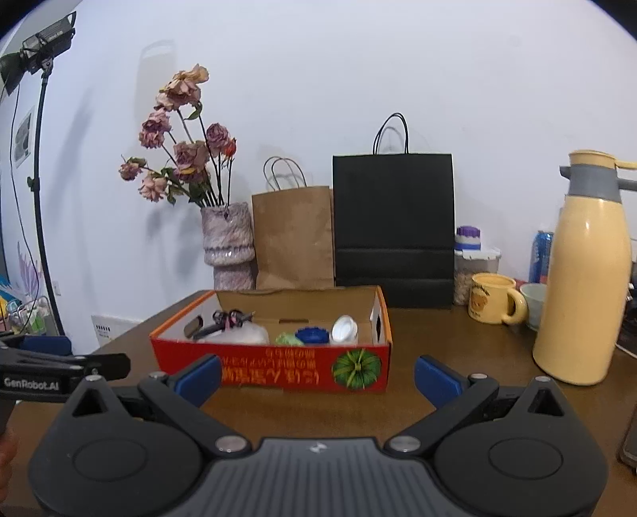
camera range to the spot at (96, 162): 86.1cm.
distance camera to the spot at (197, 199): 66.8cm.
range the spot at (459, 241) to the spot at (373, 169): 23.5cm.
the spot at (459, 241) vs the spot at (551, 371) nearer: The spot at (551, 371).
distant one of the spot at (221, 402), the spot at (373, 169): The spot at (373, 169).
